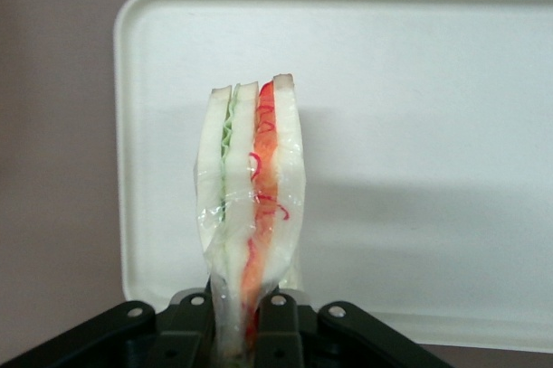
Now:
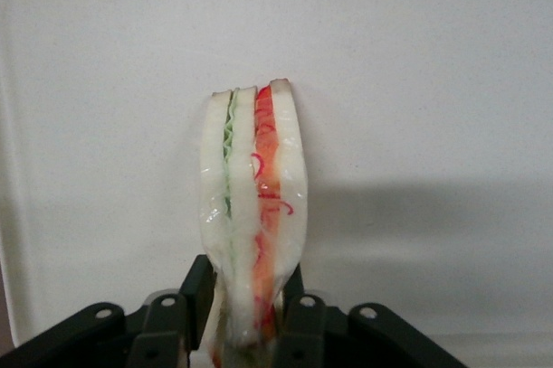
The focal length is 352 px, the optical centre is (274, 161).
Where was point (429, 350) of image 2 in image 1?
on the gripper
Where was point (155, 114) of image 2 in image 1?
hidden
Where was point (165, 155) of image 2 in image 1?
hidden
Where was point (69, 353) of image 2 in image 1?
on the gripper
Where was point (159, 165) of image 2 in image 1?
hidden
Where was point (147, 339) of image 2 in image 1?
on the gripper
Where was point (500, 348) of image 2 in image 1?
[491, 328]
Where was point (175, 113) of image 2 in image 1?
hidden
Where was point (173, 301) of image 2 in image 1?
on the gripper
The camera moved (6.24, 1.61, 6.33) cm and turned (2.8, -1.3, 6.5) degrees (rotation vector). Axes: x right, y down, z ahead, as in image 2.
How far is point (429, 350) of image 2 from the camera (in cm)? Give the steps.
Same point in image 1: it moves with the camera, so can't triangulate
Estimated depth ≈ 9.2 cm
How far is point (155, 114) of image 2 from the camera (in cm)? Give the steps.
Same point in image 1: hidden, so can't triangulate
Estimated depth ≈ 21.7 cm
